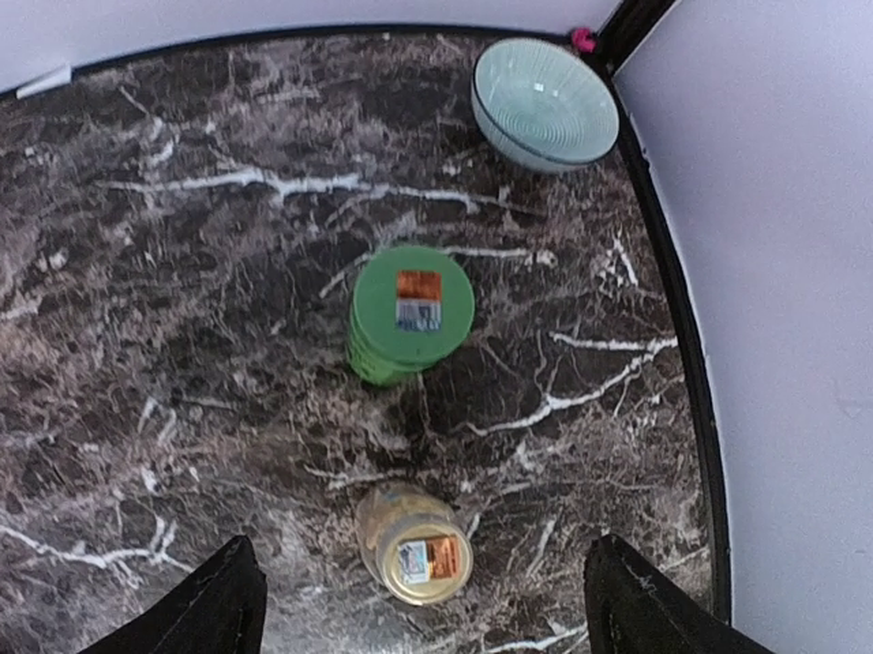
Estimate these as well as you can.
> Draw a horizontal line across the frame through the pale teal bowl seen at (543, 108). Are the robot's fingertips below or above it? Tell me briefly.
In the frame, the robot's fingertips are below the pale teal bowl seen at (543, 108).
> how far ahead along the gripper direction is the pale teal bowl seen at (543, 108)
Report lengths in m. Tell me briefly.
0.299m in the pointing direction.
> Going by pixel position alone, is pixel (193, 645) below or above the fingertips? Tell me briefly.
Pixel (193, 645) appears below the fingertips in the picture.
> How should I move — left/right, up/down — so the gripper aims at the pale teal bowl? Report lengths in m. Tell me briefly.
It needs 0.089m right and 0.100m up.
